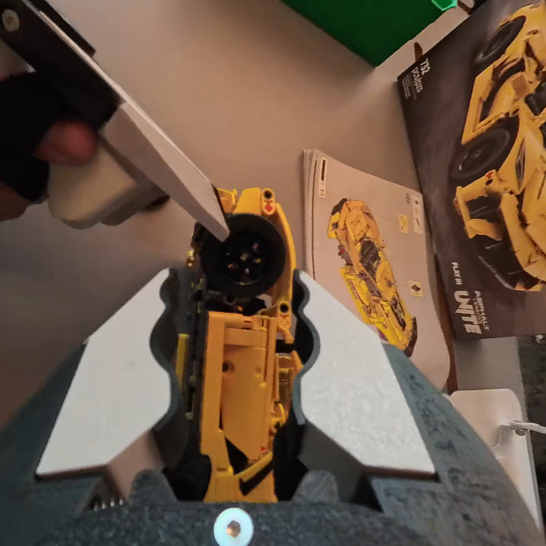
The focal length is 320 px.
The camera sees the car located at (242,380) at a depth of 15.5 cm.
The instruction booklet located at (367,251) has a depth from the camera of 40.0 cm.
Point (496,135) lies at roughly 42.0 cm from the camera.
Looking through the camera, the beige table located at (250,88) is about 37.3 cm away.
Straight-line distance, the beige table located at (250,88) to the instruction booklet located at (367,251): 22.2 cm.
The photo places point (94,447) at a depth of 5.8 cm.
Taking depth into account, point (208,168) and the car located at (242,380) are 22.8 cm apart.
